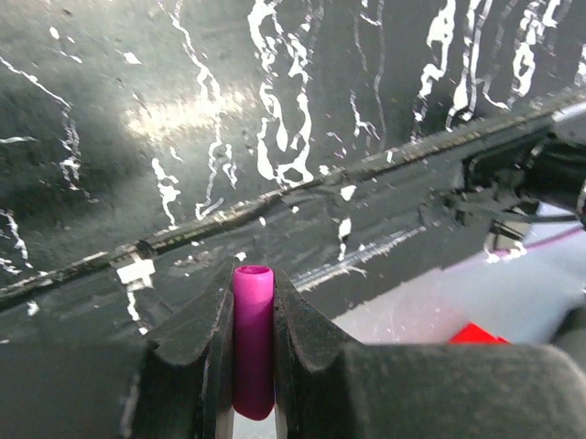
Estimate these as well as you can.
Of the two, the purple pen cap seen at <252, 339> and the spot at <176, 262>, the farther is the spot at <176, 262>.
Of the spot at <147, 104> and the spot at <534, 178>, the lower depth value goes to the spot at <147, 104>.
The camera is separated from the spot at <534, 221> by 0.387 m.
